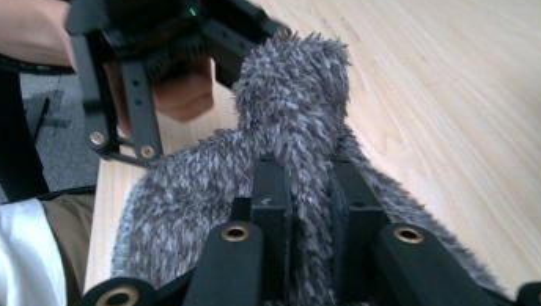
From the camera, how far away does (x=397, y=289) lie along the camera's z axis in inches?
2.37

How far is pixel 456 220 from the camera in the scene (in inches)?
9.76

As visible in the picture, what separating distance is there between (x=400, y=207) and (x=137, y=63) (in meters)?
0.136

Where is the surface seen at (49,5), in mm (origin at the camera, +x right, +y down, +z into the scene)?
(-152, -101, 231)

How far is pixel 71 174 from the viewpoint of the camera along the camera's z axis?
1099 millimetres

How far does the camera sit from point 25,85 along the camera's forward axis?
1408mm

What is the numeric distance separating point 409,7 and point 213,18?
0.378 meters

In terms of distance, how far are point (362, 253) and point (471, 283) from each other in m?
0.022

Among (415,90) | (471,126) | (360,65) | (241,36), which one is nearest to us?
(241,36)

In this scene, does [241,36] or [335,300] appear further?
[241,36]

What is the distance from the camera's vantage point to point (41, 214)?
32.5cm

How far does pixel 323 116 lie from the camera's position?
97 millimetres

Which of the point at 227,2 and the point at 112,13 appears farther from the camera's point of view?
the point at 227,2

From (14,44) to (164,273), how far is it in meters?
0.255

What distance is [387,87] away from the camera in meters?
0.351

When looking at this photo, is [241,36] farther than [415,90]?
No

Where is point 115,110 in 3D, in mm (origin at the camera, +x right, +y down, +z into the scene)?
(-73, -20, 161)

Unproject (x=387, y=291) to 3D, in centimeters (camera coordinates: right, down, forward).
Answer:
(2.3, 2.7, 6.7)

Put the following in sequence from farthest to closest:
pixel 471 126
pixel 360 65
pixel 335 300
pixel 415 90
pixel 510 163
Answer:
pixel 360 65
pixel 415 90
pixel 471 126
pixel 510 163
pixel 335 300

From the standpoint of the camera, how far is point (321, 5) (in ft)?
1.545

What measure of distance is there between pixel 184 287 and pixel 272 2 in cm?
47.8

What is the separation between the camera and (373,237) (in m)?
0.073

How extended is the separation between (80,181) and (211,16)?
1.072 metres
